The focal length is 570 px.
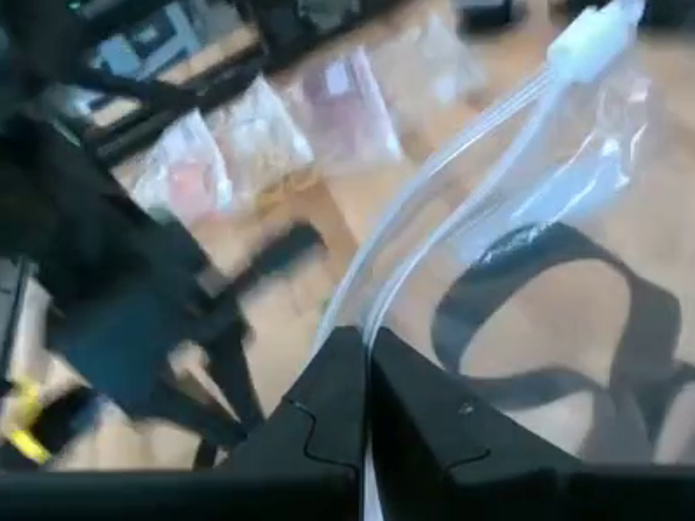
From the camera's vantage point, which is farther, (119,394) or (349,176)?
(349,176)

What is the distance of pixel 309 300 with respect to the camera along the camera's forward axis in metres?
0.395

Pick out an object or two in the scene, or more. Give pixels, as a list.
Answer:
- clear zip bag (544, 136)

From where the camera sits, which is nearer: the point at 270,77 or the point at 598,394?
the point at 598,394

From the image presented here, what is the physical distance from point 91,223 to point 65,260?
1.7 cm

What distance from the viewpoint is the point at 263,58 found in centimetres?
62.8

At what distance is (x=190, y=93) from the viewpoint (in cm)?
61.9

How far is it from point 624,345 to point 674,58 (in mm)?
230

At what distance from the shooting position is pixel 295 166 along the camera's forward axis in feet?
1.573

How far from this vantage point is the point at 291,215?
1.518ft

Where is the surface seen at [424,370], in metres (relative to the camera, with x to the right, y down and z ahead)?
(0.011, 0.016, 0.086)

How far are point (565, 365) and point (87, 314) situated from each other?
0.227m

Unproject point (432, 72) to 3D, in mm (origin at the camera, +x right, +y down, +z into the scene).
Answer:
(75, -167, 506)

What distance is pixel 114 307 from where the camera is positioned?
0.701 feet

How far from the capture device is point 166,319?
0.730ft

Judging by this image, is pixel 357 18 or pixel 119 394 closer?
pixel 119 394

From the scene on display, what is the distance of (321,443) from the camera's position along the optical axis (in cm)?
6.3

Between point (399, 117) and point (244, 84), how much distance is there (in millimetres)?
226
